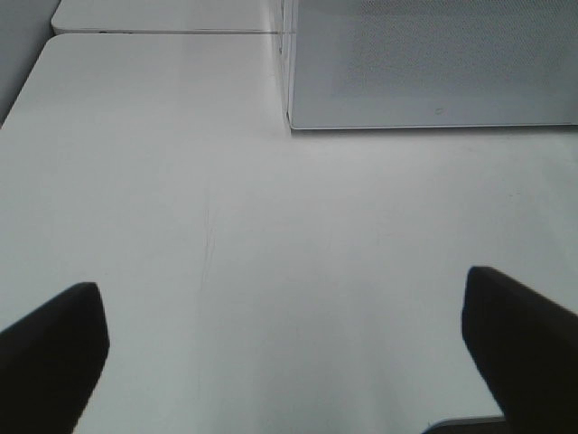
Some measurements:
The faint hairline scratch near x=209, y=240 is positioned to the gripper's left.
Only counting the approach direction, the faint hairline scratch near x=209, y=240 is forward of the fingertip plane by 0.288m.
